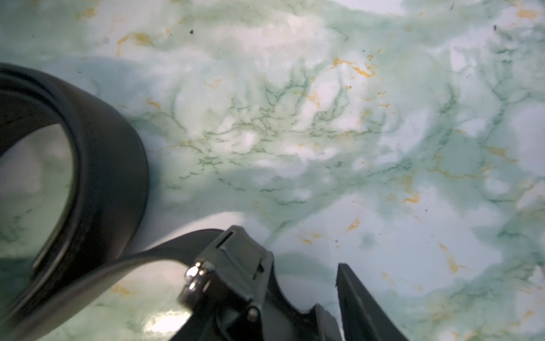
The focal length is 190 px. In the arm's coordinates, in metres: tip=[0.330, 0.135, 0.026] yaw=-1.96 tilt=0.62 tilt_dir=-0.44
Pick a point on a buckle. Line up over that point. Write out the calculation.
Buckle: pixel (232, 260)
Going straight down, the gripper lands at: (282, 265)
Error right in the image ≈ -0.020 m
Error up in the image ≈ 0.014 m
Image right, in the arm's axes = (cos(yaw), sin(yaw)) = (cos(-1.96), sin(-1.96)) = (-0.379, -0.925)
Image up, in the arm's axes = (-sin(yaw), cos(yaw)) = (0.925, -0.379)
Move = error right · image right + error up · image up = -0.020 · (-0.379, -0.925) + 0.014 · (0.925, -0.379) = (0.021, 0.013) m
New position = tip + move = (0.330, 0.135) + (0.021, 0.013) = (0.351, 0.148) m
Distance to move = √(0.021² + 0.013²) = 0.025 m
Lined up to begin with (within 0.02 m)? 0.025 ≥ 0.02, so no
